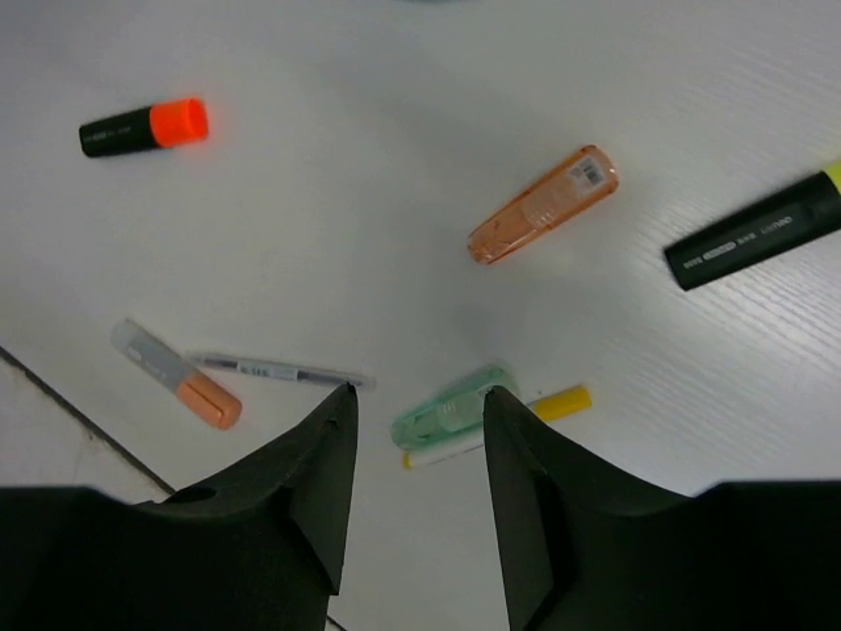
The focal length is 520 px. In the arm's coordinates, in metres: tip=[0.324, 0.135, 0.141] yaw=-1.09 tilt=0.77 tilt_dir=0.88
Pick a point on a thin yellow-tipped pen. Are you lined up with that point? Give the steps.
Thin yellow-tipped pen: pixel (559, 402)
Spot straight below the gripper: (517, 318)
Offset right in the picture ≈ 0.026 m
Offset up in the picture ≈ -0.046 m
Picture right, in the arm's axes = (cos(yaw), sin(yaw)) = (cos(-1.09), sin(-1.09)) = (0.462, -0.887)
Picture up, in the arm's axes = (-sin(yaw), cos(yaw)) = (0.887, 0.462)
Move = offset right × picture right + offset up × picture up = 0.026 × (0.462, -0.887) + (-0.046) × (0.887, 0.462) = (-0.029, -0.044) m
Target = tip + move = (0.324, 0.135) + (-0.029, -0.044) = (0.295, 0.091) m
Length of the move = √((-0.029)² + (-0.044)²) = 0.053 m
Lined up (within 0.02 m)? 0.053 ≥ 0.02, so no
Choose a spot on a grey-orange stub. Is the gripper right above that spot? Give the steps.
Grey-orange stub: pixel (175, 375)
Spot straight below the gripper: (517, 318)
Offset right in the picture ≈ -0.243 m
Offset up in the picture ≈ -0.053 m
Picture right, in the arm's axes = (cos(yaw), sin(yaw)) = (cos(-1.09), sin(-1.09)) = (0.462, -0.887)
Picture up, in the arm's axes = (-sin(yaw), cos(yaw)) = (0.887, 0.462)
Move = offset right × picture right + offset up × picture up = -0.243 × (0.462, -0.887) + (-0.053) × (0.887, 0.462) = (-0.159, 0.191) m
Target = tip + move = (0.324, 0.135) + (-0.159, 0.191) = (0.165, 0.326) m
Length of the move = √((-0.159)² + 0.191²) = 0.249 m
Lined up (within 0.02 m)? 0.249 ≥ 0.02, so no
